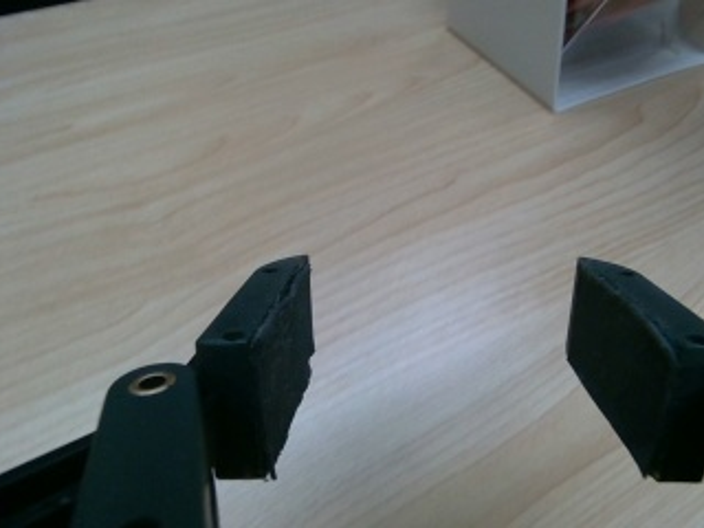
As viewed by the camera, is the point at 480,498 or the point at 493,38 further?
the point at 493,38

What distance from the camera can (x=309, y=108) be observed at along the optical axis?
0.956 ft

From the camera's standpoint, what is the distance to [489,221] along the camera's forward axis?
0.223 m

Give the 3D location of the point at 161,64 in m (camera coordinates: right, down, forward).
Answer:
(-0.127, -0.135, 0.334)

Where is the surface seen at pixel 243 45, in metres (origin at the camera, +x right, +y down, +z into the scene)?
(-0.076, -0.155, 0.345)

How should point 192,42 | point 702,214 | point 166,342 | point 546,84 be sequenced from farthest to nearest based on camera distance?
point 192,42 > point 546,84 > point 702,214 > point 166,342

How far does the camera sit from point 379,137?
0.882ft

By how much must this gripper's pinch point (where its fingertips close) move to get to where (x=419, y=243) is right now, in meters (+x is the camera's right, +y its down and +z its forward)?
(0.011, -0.017, 0.105)

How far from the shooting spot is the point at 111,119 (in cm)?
29.6

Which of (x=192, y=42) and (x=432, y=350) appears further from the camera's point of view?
(x=192, y=42)

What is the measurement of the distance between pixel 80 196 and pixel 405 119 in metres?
0.177

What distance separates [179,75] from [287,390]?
298mm

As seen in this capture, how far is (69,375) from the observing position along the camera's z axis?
0.622 feet

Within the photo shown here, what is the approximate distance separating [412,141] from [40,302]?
0.631 feet

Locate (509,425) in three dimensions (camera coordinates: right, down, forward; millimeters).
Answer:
(55, 56, 162)

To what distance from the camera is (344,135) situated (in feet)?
0.894

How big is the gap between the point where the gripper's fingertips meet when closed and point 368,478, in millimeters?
78

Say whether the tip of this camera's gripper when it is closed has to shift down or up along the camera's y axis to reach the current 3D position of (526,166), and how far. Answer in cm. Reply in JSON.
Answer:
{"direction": "up", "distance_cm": 6.0}

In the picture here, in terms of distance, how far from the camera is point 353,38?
0.344m

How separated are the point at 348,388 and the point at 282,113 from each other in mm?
181

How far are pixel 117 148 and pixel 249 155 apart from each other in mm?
75

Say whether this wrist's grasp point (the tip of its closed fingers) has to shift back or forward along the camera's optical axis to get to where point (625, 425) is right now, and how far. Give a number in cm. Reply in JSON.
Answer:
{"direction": "back", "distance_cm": 3.6}

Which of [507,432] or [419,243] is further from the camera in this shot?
[419,243]

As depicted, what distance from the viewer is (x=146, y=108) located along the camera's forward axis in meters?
0.301

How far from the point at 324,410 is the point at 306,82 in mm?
219

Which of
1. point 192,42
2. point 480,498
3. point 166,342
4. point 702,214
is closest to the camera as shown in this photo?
point 480,498

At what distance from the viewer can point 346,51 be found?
0.332 meters
